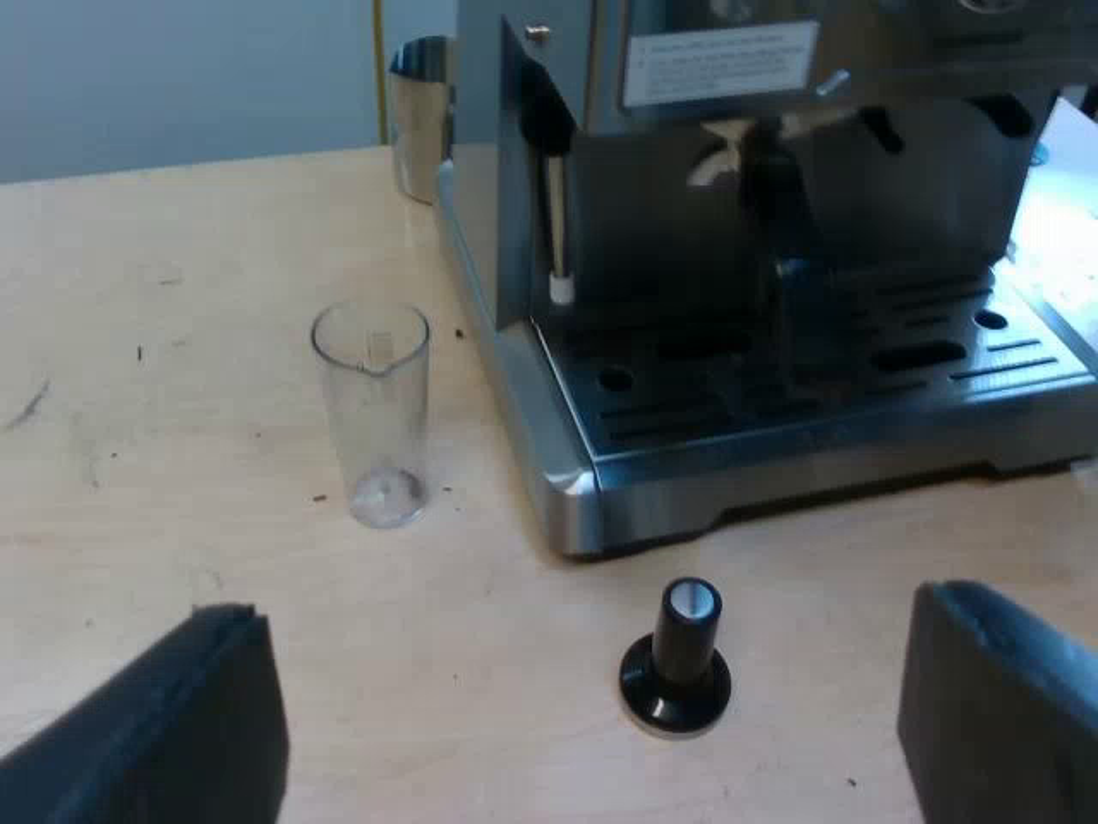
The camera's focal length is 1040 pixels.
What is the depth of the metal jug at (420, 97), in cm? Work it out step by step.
Actual span ≈ 10.6 cm
Endpoints: (420, 38), (420, 201)
Apparent span = 201 - 38 = 163 px
Depth = focal length · actual span / apparent span = 1040 · 10.6 / 163 = 67.6 cm
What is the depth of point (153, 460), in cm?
54.8
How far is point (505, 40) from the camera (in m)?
0.456
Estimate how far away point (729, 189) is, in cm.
53.4
